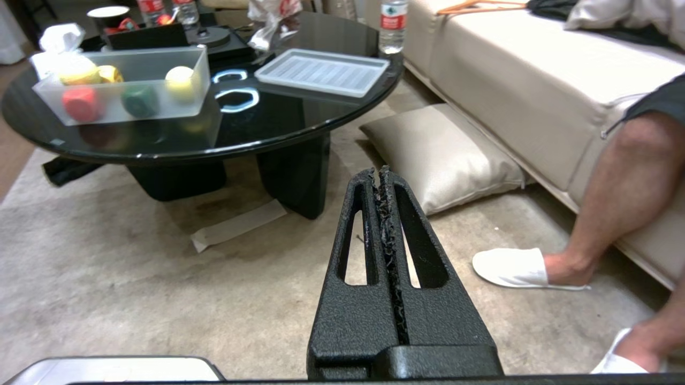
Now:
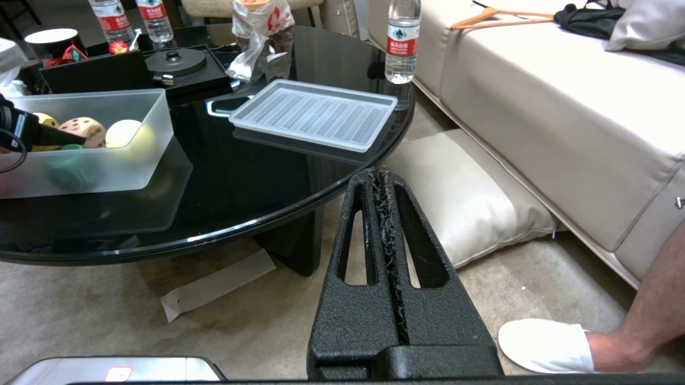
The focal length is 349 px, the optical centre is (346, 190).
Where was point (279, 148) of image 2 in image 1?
[296, 95]
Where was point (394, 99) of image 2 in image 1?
[386, 62]
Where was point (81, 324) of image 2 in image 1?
[124, 255]
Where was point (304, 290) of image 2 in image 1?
[312, 229]
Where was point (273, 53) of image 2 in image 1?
[285, 32]
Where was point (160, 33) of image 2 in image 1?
[188, 16]
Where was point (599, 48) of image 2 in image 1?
[559, 28]
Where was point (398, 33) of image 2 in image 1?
[389, 10]
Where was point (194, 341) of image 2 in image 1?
[221, 266]
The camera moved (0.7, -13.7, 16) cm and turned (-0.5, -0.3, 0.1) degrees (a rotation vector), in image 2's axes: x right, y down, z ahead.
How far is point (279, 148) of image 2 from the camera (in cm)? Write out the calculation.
Same point in image 1: (296, 95)
Lens distortion: small
With the camera's turn undone = (296, 95) rotated by (0.5, 0.3, -0.1) degrees = (298, 92)
Disparity in y = 92 - 148 = -56 px
Pixels from centre = 92 - 190 = -98 px
Depth = (focal length × move down - pixels from centre × move ahead) / disparity = (349 × (-13.7) - (-98) × 16) / (-56) = (-4781.3 - (-1568)) / (-56) = -3213.3 / (-56) = 57.4 cm
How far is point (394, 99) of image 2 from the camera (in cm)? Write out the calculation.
Same point in image 1: (386, 62)
Lens distortion: small
With the camera's turn undone = (386, 62) rotated by (0.5, 0.3, -0.1) degrees = (388, 58)
Disparity in y = 58 - 99 = -41 px
Pixels from centre = 58 - 190 = -132 px
Depth = (focal length × move down - pixels from centre × move ahead) / disparity = (349 × (-13.7) - (-132) × 16) / (-41) = (-4781.3 - (-2112)) / (-41) = -2669.3 / (-41) = 65.1 cm
